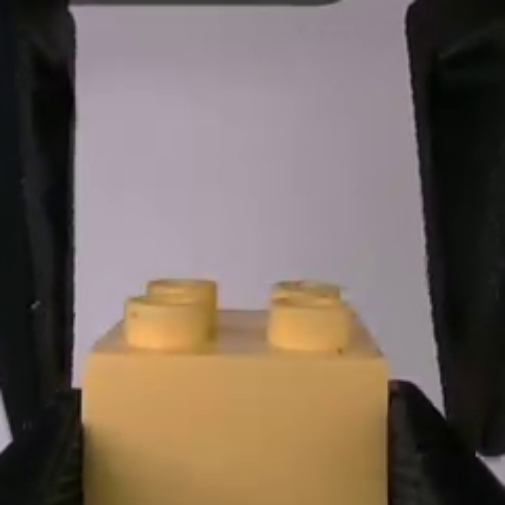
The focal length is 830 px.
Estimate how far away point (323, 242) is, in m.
0.324
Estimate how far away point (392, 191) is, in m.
0.328
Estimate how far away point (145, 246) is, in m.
0.337
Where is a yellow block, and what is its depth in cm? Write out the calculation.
Position in the image: (235, 424)
Endpoints: (82, 414), (384, 414)
Apparent span = 384 - 82 = 302 px
Real span ≈ 3.1 cm
Depth = focal length × real span / apparent span = 830 × 3.1 / 302 = 8.5 cm
